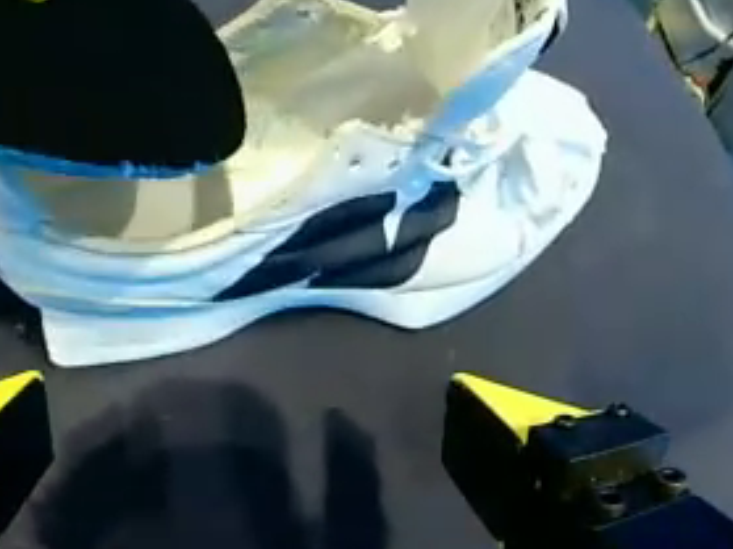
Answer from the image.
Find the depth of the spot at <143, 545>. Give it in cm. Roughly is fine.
19 cm.
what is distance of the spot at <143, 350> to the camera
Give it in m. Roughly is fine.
0.21 m.
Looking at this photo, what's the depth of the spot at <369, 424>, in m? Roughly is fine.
0.23 m.
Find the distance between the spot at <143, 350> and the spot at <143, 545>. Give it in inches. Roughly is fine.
3 in.
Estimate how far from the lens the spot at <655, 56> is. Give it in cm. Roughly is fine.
40 cm.
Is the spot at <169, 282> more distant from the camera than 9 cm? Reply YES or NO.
YES.
